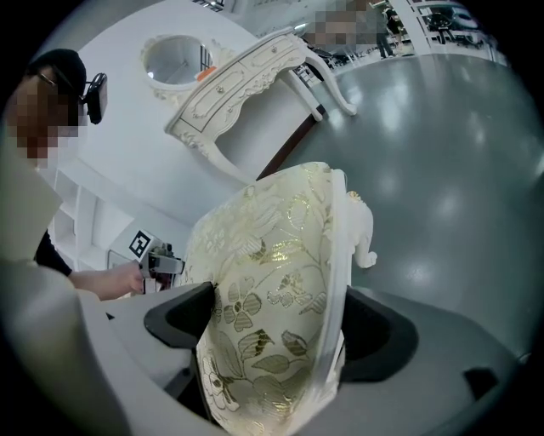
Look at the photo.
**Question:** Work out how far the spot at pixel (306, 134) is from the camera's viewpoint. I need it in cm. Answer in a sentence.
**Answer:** The spot at pixel (306, 134) sits about 104.0 cm away.

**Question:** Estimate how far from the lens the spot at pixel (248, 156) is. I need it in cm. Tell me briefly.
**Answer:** Depth: 94.1 cm.

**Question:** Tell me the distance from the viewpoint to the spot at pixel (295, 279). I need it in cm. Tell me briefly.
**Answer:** Somewhere near 8.3 cm.

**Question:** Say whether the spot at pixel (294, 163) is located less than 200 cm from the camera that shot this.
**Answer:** yes

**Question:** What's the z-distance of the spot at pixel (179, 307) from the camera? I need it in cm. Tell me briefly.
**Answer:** Roughly 6.3 cm.

